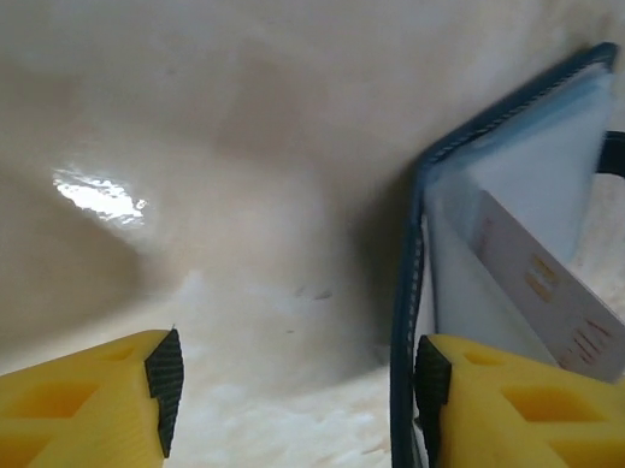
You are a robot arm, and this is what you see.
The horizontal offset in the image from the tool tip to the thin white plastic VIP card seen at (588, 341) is 7 centimeters to the right.
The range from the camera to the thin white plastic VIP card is 11 centimeters.
